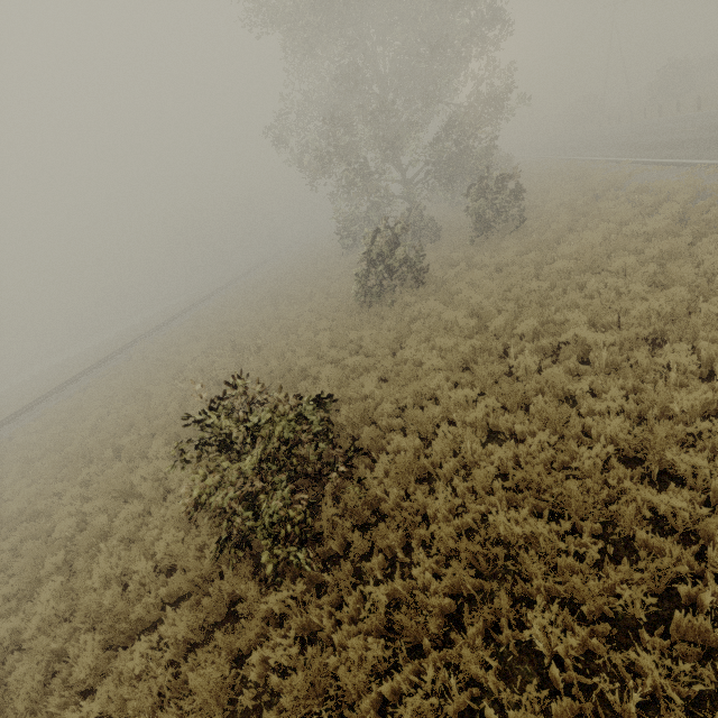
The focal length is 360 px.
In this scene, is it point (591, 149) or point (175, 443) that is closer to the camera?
point (175, 443)

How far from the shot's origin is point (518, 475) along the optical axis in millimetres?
5152

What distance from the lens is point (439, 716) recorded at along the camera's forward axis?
12.2 feet

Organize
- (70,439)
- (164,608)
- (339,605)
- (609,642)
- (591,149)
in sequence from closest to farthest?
(609,642)
(339,605)
(164,608)
(70,439)
(591,149)

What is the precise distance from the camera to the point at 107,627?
618 centimetres

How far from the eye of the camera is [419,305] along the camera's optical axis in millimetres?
12859

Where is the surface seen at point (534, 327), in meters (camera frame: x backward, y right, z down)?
(-8.98, 4.39, -0.80)

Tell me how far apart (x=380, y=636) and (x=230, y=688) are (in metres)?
2.10

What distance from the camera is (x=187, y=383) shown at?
15430 mm

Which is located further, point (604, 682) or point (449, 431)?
point (449, 431)

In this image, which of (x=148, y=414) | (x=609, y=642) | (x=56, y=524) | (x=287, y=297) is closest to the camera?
(x=609, y=642)

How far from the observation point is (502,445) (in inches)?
257

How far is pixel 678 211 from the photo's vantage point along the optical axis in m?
11.7

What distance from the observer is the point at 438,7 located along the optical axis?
19719 millimetres

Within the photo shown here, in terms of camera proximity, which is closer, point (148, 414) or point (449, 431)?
point (449, 431)

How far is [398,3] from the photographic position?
21.2 m

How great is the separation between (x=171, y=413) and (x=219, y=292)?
2978 centimetres

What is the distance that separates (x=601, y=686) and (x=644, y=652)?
50cm

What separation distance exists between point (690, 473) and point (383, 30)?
26.3 meters

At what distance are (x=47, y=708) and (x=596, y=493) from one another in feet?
27.3

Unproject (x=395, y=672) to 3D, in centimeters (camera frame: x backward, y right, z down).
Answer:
(-379, 39, 331)
